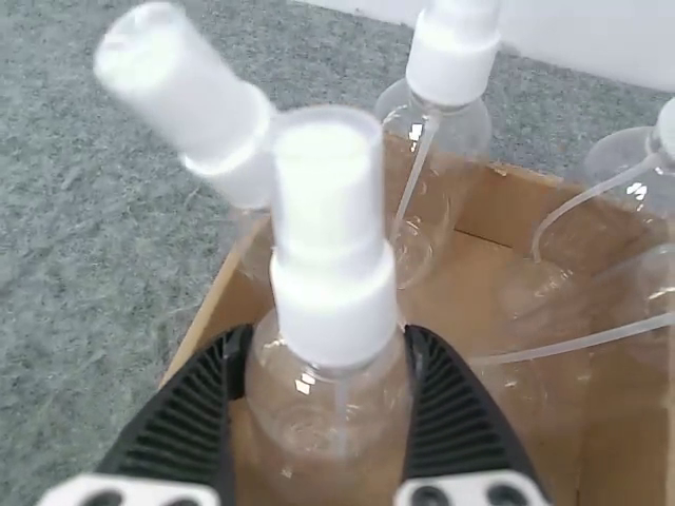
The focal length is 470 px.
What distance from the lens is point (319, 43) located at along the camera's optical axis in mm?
309

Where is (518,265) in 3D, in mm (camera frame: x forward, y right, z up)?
(243, 87, -5)

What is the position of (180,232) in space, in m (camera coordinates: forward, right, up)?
(0.230, -0.080, 0.011)

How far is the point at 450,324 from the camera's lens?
231 millimetres

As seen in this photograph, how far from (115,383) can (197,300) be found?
46mm

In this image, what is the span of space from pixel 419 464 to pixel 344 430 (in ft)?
0.143

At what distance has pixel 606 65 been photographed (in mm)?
310

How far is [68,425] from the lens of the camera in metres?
0.189

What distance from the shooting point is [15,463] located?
0.181 m

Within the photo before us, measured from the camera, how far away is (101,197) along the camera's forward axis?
24.0 cm

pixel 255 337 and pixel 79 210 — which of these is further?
pixel 79 210

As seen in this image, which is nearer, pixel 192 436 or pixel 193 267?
pixel 192 436

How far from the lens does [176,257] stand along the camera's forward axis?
223 mm

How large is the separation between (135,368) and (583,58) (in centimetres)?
31.9

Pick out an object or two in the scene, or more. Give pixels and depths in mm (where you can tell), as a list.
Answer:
- clear bottle (322, 265)
- upright bottle (452, 63)
- cardboard box (496, 226): 238 mm

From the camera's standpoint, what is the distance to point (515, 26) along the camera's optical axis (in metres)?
0.303

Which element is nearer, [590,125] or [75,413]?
[75,413]

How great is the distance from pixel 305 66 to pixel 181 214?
0.131 metres
